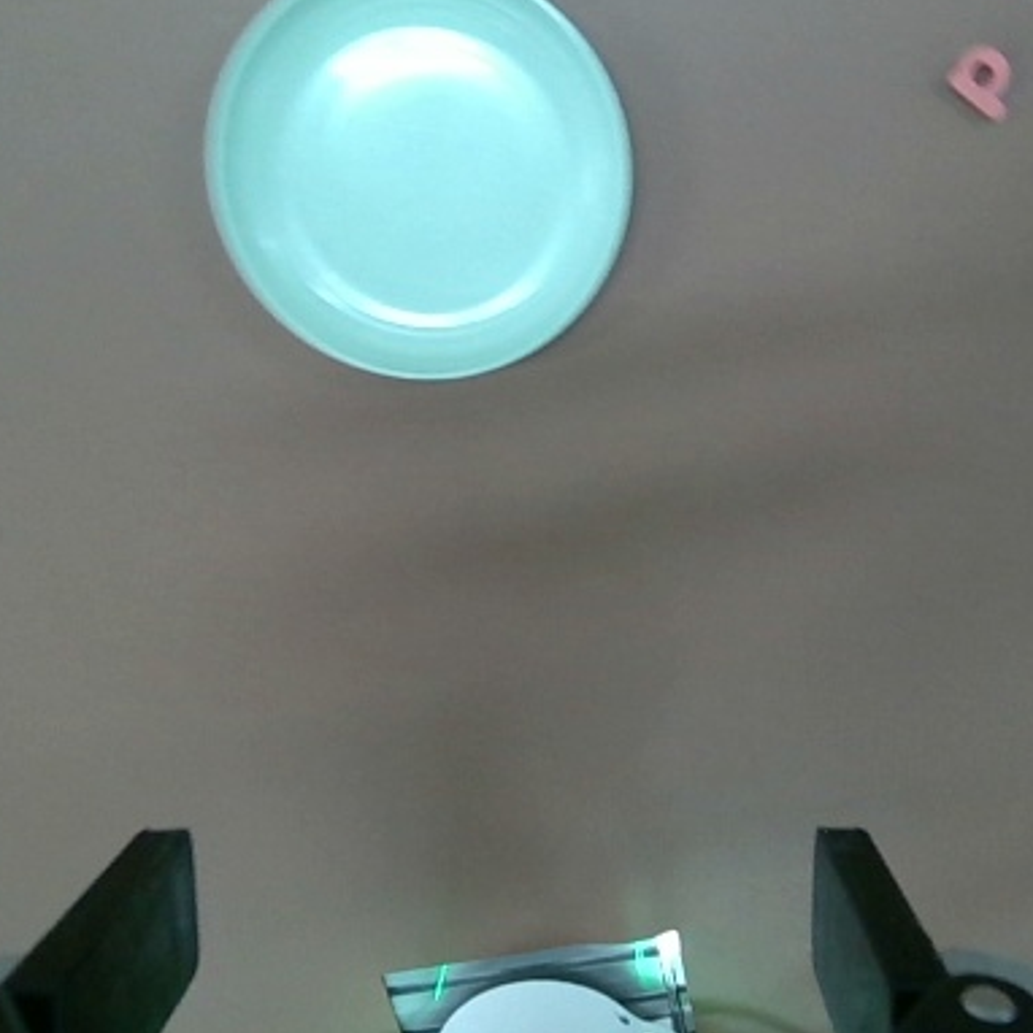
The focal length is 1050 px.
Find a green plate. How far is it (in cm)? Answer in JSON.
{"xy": [423, 166], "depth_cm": 51.0}
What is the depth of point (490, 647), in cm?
60.3
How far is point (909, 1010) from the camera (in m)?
0.11
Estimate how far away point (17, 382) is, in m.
0.55
